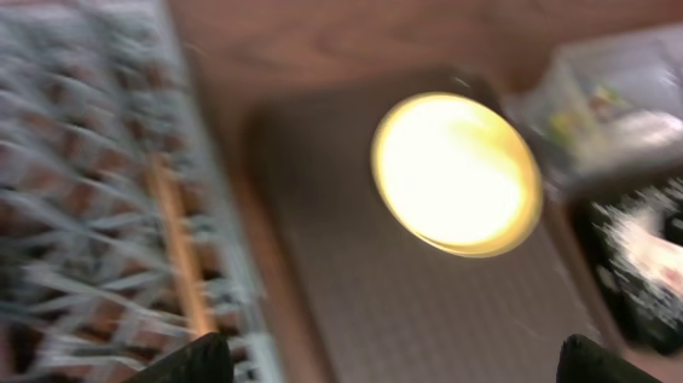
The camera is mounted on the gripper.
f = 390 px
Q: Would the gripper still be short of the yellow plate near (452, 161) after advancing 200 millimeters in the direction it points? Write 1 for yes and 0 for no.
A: 1
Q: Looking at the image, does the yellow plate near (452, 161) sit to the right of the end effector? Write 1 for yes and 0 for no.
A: 1
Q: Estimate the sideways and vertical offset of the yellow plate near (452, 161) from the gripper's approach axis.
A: right 71 millimeters; down 65 millimeters
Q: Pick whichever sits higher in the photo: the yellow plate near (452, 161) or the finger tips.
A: the yellow plate near (452, 161)
